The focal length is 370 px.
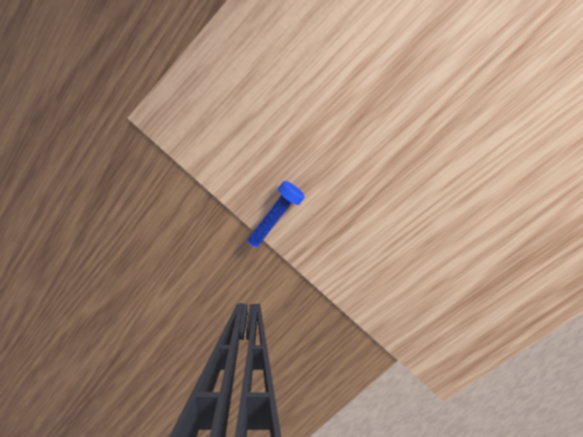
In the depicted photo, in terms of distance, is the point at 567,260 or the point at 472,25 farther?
the point at 567,260

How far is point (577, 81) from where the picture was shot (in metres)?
0.239

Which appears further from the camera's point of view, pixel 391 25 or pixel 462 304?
pixel 462 304

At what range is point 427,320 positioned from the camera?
309 millimetres

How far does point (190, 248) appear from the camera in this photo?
0.923ft

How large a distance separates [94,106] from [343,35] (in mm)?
167

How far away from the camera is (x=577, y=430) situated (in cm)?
165.2

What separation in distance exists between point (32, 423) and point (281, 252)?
300mm

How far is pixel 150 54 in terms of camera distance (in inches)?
9.04

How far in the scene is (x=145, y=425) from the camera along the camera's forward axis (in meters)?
0.352

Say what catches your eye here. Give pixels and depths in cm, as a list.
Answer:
- bolt (276, 211): 25.5 cm

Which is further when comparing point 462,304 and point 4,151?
point 462,304

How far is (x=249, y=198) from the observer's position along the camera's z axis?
0.866ft

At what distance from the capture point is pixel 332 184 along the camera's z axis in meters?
0.262

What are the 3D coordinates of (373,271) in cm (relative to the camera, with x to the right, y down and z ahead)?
(6.5, 4.2, 29.0)

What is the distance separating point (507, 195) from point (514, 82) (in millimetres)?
79

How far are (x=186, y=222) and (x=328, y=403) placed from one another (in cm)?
21.9

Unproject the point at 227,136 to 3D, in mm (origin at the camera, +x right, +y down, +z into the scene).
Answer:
(-43, -56, 247)
